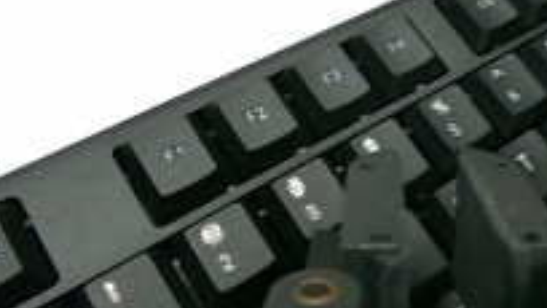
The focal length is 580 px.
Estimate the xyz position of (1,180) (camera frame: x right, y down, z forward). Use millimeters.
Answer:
(-50, 5, 119)

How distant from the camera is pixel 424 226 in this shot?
4.33 inches

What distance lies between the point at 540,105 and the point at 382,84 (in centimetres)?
3.8

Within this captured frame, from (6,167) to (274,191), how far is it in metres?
0.062

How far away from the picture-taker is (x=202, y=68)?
15.3 cm

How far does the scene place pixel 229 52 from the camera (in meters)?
0.155

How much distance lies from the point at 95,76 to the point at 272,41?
1.74 inches

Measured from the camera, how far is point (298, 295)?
0.063m

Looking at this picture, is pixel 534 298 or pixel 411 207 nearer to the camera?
pixel 534 298

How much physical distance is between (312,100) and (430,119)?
26 mm

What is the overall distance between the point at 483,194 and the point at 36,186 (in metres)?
0.084

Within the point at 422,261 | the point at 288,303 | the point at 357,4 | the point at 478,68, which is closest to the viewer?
the point at 288,303

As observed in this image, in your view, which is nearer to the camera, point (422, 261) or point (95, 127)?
point (422, 261)

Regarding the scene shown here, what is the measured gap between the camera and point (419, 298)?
0.109 metres

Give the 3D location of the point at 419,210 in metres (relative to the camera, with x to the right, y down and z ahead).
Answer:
(0.030, 0.011, 0.115)

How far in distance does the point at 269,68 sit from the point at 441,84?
4.0cm

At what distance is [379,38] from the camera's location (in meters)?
0.132

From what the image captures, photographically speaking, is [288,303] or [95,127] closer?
[288,303]

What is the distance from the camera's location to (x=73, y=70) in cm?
15.1

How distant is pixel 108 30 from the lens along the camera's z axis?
0.156 m

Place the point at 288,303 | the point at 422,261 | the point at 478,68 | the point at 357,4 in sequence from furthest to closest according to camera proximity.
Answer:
the point at 357,4
the point at 478,68
the point at 422,261
the point at 288,303

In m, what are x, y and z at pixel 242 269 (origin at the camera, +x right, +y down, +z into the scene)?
(-0.005, 0.021, 0.109)

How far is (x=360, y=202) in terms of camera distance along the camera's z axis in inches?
3.12
